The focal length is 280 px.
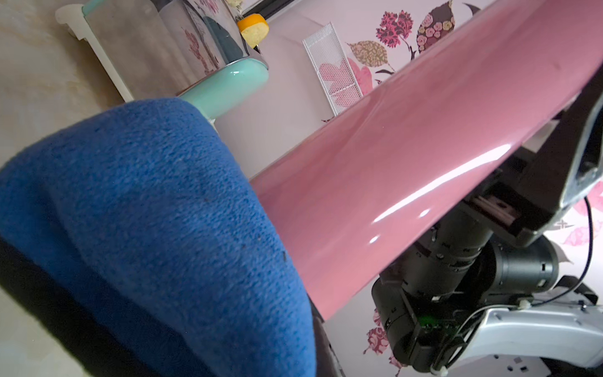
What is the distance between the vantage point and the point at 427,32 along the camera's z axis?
68.8 cm

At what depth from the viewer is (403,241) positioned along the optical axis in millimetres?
106

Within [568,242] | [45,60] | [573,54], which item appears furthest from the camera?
[568,242]

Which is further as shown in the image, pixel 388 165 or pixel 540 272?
pixel 540 272

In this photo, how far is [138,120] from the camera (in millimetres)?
69

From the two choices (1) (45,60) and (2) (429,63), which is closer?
(2) (429,63)

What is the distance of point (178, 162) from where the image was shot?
0.229 ft

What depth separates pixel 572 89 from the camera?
0.418 feet

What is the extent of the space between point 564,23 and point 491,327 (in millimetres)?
258

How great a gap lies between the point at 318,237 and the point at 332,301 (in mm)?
22

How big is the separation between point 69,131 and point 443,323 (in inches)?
11.92

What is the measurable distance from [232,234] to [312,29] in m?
0.77

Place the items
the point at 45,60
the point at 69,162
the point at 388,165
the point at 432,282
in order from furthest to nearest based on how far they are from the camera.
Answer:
the point at 45,60 → the point at 432,282 → the point at 388,165 → the point at 69,162

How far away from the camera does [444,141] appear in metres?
0.11

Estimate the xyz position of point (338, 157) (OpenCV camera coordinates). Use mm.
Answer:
(13, -11, 102)

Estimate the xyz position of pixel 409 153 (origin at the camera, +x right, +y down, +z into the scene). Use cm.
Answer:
(3.8, -1.2, 10.3)

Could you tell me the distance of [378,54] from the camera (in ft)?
2.32

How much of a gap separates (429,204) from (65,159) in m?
0.11

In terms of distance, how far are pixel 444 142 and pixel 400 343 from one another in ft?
0.76

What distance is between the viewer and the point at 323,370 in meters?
0.07

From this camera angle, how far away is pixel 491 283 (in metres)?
0.26

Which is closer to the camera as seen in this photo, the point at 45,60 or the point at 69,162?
the point at 69,162

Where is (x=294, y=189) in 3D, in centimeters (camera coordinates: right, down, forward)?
(-0.3, 0.0, 9.8)
